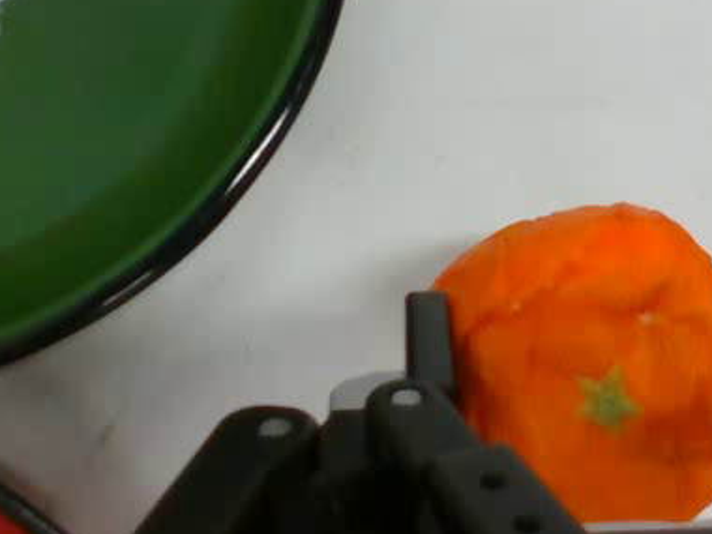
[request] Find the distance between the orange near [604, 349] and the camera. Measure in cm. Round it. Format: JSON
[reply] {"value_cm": 17}
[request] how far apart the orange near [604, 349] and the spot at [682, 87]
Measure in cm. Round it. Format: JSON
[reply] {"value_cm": 12}
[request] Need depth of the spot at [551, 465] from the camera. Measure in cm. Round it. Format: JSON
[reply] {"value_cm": 17}
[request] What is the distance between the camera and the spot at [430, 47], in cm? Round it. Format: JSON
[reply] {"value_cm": 28}
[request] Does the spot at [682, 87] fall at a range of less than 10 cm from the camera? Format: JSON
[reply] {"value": false}
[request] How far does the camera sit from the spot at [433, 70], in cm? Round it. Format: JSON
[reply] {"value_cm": 28}
